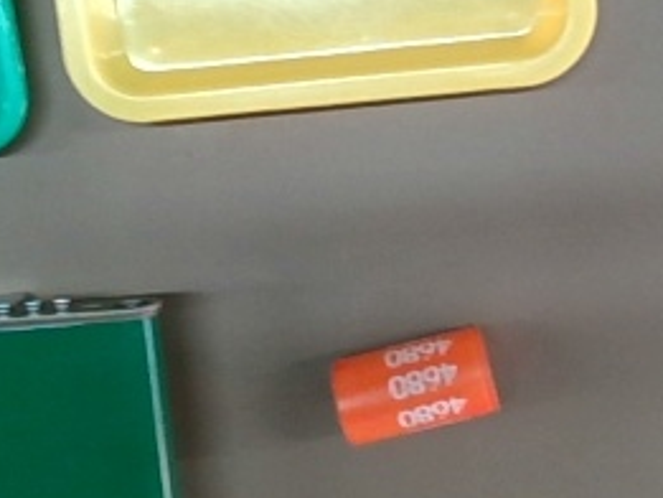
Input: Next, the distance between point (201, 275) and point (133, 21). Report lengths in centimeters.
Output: 13.8cm
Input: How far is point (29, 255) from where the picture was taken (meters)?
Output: 0.541m
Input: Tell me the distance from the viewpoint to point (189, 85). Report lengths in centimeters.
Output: 50.5cm
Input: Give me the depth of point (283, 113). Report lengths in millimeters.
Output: 516mm
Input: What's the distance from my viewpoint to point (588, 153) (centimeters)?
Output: 50.9cm
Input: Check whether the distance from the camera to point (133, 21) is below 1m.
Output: yes
